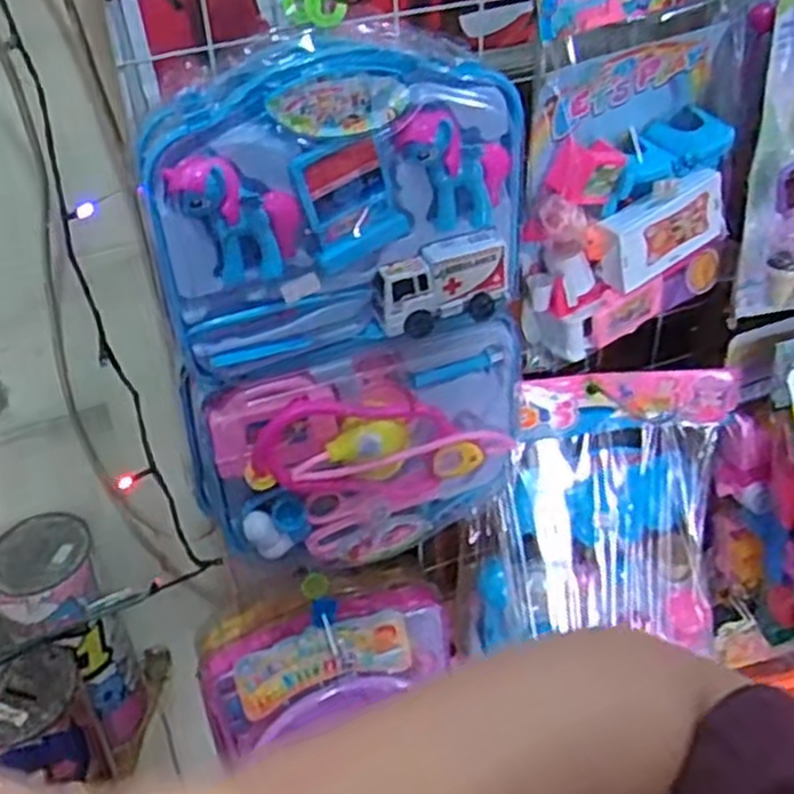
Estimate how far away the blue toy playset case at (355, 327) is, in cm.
51.8
